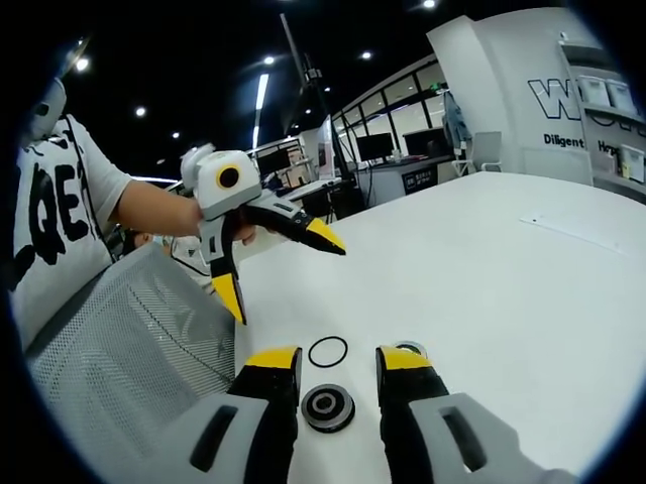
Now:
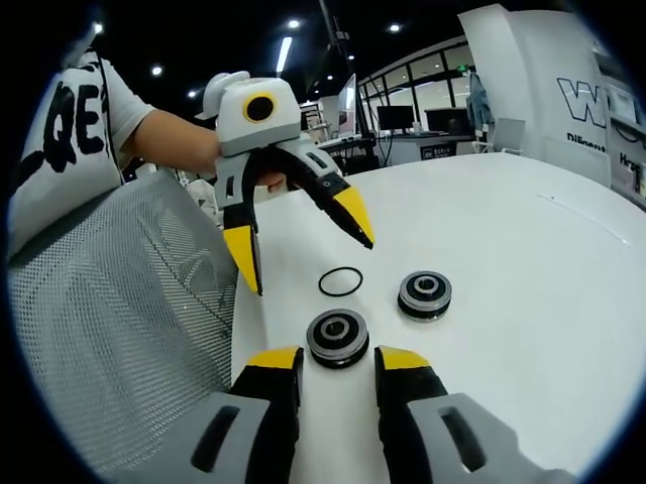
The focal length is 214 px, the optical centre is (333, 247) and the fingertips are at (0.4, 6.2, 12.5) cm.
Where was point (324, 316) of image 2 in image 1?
[314, 390]
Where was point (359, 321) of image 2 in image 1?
[345, 395]
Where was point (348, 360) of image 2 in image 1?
[339, 426]
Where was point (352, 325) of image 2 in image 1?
[339, 399]
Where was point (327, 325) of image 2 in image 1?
[317, 400]
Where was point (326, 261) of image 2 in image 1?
[311, 317]
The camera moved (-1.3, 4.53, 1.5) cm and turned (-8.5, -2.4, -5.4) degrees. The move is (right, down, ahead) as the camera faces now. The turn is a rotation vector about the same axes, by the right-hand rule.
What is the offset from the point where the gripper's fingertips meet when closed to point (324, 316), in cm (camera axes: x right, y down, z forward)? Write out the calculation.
Same point in image 1: (314, 390)
Lens distortion: too large to triangulate
Depth ~ 15.2 cm
Right of the camera ~ -0.7 cm
Down from the camera ~ 5.1 cm
From the fingertips = (right, down, depth) - fingertips = (-0.7, 5.1, 15.2) - (0.4, 6.2, 12.5) = (-1.1, -1.1, 2.7) cm
Would the fingertips close on that exact spot? no
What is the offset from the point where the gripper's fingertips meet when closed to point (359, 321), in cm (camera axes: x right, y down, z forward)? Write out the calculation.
Same point in image 1: (345, 395)
Lens distortion: too large to triangulate
Depth ~ 14.1 cm
Right of the camera ~ 1.8 cm
Down from the camera ~ 5.1 cm
From the fingertips = (right, down, depth) - fingertips = (1.8, 5.1, 14.1) - (0.4, 6.2, 12.5) = (1.4, -1.1, 1.6) cm
Would the fingertips close on that exact spot? no
